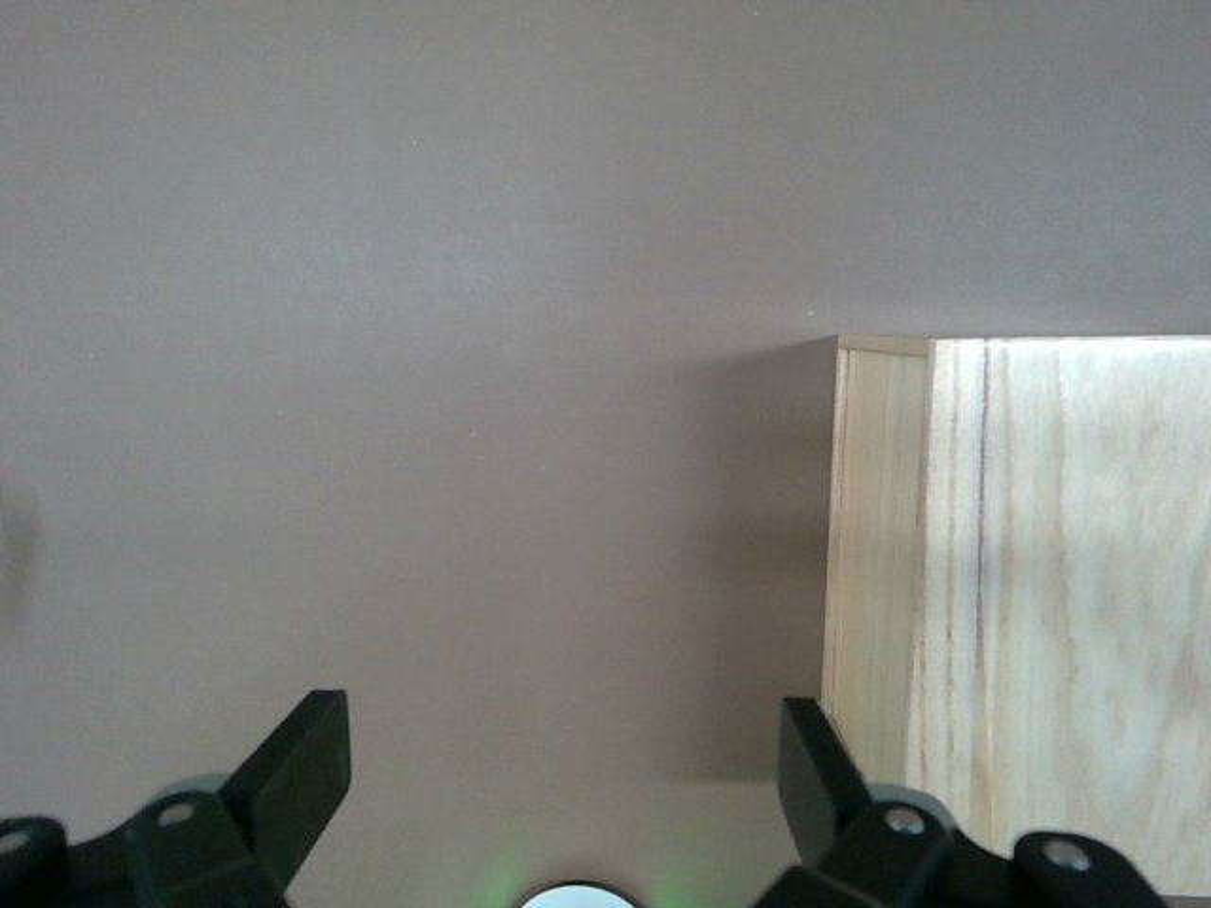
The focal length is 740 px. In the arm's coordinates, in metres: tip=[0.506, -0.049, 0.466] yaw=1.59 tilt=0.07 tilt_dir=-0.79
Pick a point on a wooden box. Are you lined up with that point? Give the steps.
Wooden box: at (1018, 619)
Where the gripper would land: (627, 459)
Gap right in the image ~ 0.233 m
Gap up in the image ~ -0.067 m
Image right, in the arm's axes = (cos(yaw), sin(yaw)) = (cos(1.59), sin(1.59)) = (-0.019, 1.000)
Image up, in the arm's axes = (-sin(yaw), cos(yaw)) = (-1.000, -0.019)
Move = gap right * image right + gap up * image up = 0.233 * (-0.019, 1.000) + (-0.067) * (-1.000, -0.019) = (0.063, 0.234) m
New position = tip + move = (0.506, -0.049) + (0.063, 0.234) = (0.569, 0.185) m
Distance to move = sqrt(0.063**2 + 0.234**2) = 0.242 m
Lined up (within 0.02 m)? 0.242 >= 0.02, so no
